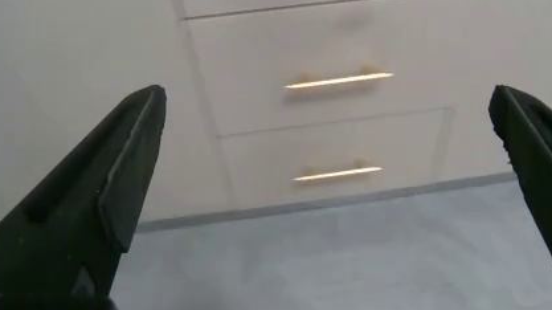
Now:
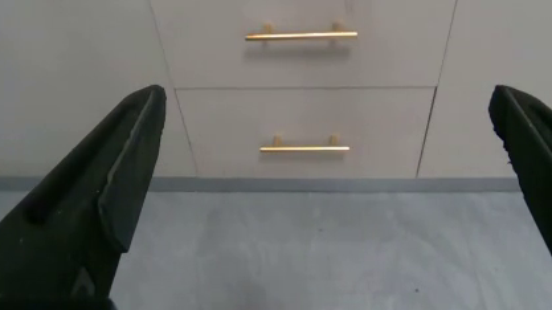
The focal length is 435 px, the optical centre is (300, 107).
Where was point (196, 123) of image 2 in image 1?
[234, 165]
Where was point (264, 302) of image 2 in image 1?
out of view
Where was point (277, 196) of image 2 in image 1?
[308, 218]
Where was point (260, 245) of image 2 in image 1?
[303, 267]
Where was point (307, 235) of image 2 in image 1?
[344, 249]
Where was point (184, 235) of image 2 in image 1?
[232, 268]
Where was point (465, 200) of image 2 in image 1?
[474, 196]
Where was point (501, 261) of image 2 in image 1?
[514, 246]
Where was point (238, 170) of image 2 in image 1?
[270, 199]
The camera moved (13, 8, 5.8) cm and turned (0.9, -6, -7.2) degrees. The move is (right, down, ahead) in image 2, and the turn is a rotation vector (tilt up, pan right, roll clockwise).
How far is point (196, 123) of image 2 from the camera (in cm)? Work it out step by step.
In image 1: (234, 165)
Lens distortion: small
Corrected for the turn = (234, 165) rotated by (-0.9, 6, 7.2) degrees = (273, 165)
Shift in x = 273 − 196 = 77 px
Pixels from centre = 273 − 300 = -27 px
Depth = (focal length × move right − pixels from centre × move ahead) / shift = (435 × 13 − (-27) × 5.8) / 77 = (5655 − (-156.6)) / 77 = 5811.6 / 77 = 75.5 cm
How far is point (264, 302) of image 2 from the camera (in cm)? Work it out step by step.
In image 1: out of view, so can't triangulate
Depth ≈ 73.4 cm
